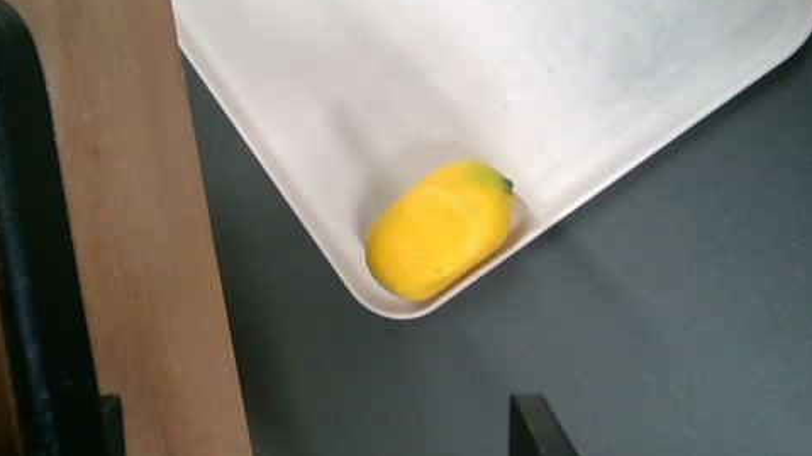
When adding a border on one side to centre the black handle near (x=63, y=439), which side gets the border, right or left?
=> left
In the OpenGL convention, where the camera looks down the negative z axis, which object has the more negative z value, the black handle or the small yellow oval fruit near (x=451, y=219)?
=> the small yellow oval fruit
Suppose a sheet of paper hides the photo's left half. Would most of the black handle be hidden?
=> yes
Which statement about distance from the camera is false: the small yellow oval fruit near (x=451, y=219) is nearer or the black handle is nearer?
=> the small yellow oval fruit is nearer
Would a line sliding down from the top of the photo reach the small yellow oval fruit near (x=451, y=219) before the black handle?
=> yes
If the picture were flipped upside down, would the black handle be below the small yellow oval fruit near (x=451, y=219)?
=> no
